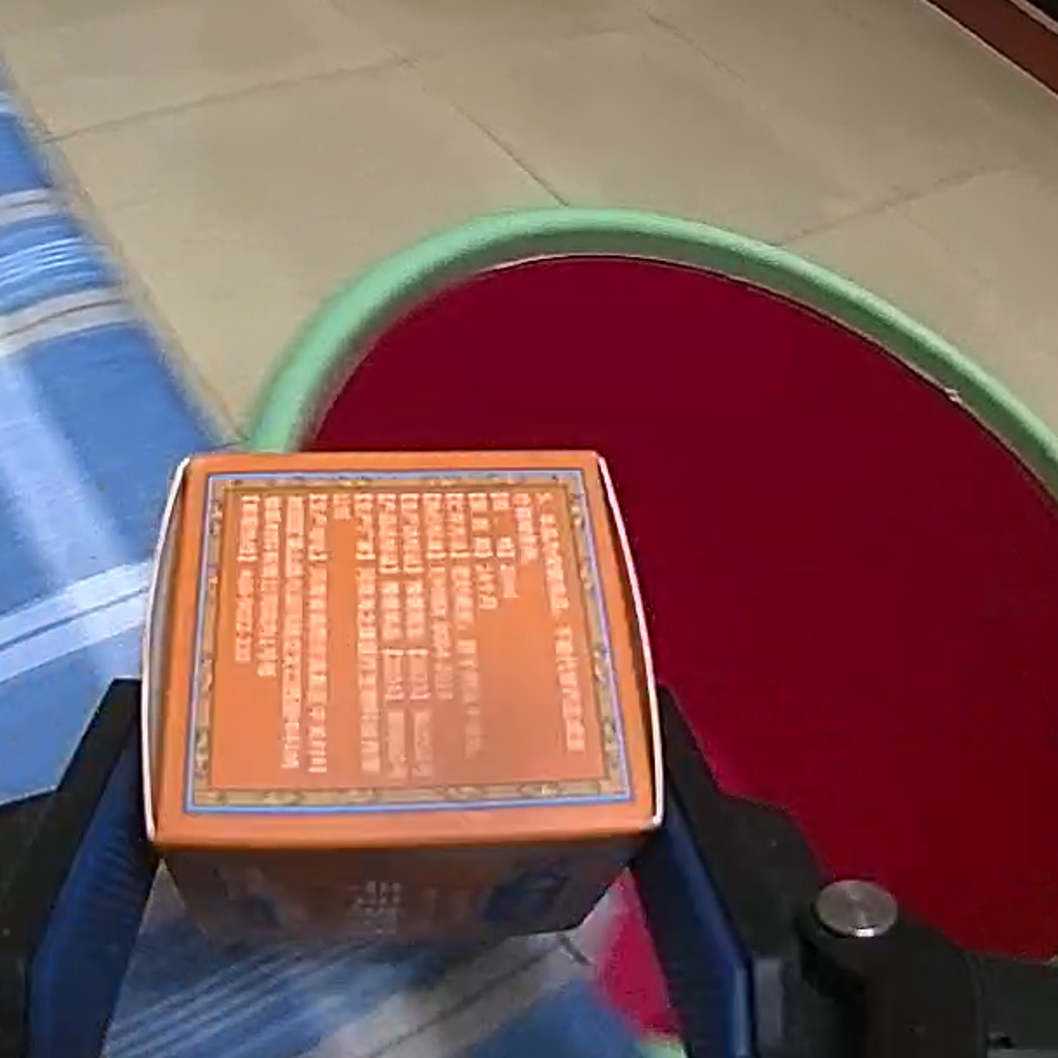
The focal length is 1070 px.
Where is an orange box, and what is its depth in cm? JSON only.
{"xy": [402, 723], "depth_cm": 9.7}
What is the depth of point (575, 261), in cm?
30.0
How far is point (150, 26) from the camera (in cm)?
136.6
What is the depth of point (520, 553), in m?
0.110
